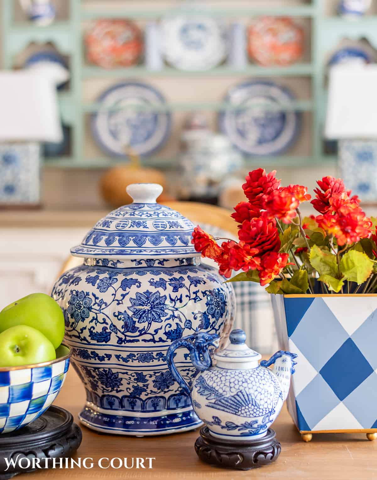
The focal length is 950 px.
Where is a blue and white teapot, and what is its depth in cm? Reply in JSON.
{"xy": [234, 385], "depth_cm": 111.6}
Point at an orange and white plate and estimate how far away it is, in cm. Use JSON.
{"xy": [113, 43], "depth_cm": 329.4}
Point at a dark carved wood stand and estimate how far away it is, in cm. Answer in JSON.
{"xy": [237, 450], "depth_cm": 112.3}
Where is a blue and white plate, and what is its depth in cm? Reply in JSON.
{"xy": [259, 119], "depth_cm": 328.2}
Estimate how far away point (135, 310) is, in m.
1.20
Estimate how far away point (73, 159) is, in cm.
328.8
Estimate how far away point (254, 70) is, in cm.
323.5
